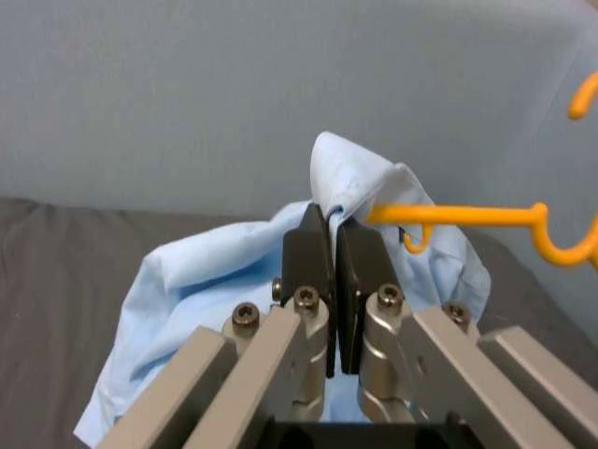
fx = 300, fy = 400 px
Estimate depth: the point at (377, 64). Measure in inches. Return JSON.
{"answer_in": 20.8}
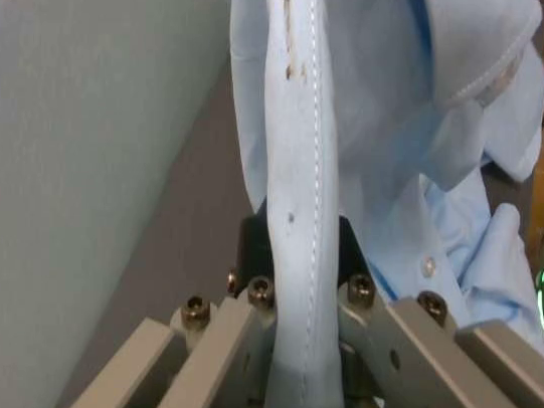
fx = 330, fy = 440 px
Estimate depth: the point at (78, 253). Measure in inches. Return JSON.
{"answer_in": 20.8}
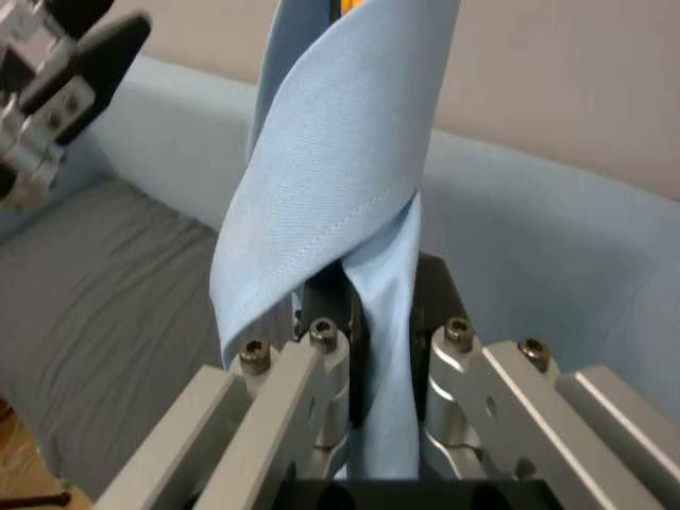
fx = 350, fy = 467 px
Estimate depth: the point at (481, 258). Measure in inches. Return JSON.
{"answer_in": 26.2}
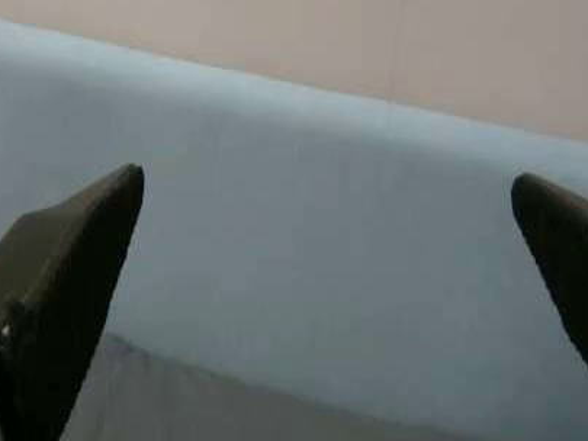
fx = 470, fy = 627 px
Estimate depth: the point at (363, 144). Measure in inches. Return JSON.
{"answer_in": 28.5}
